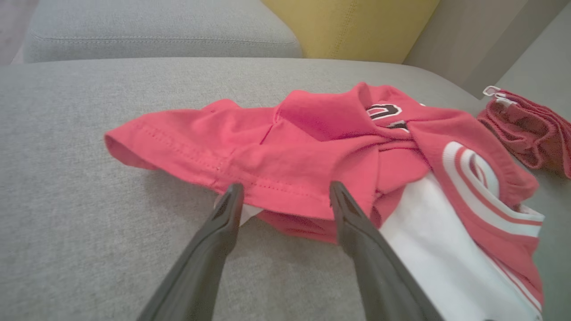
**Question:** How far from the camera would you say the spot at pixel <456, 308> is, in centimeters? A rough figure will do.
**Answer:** 13

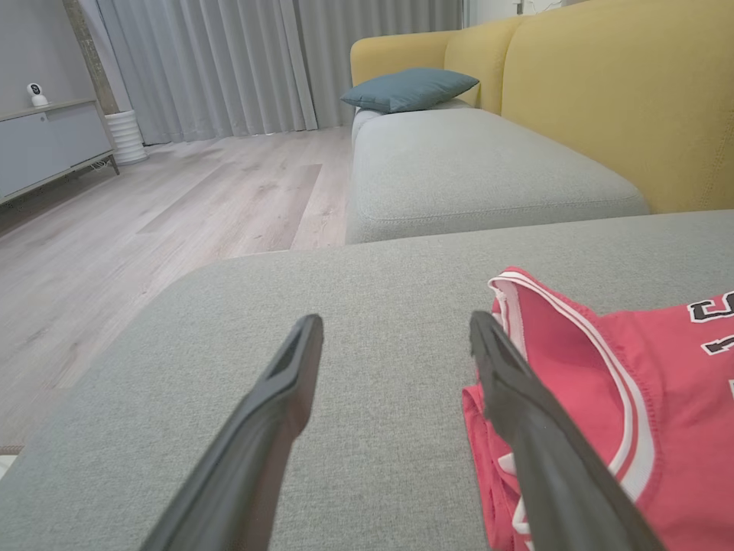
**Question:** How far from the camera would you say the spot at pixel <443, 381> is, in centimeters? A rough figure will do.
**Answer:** 26

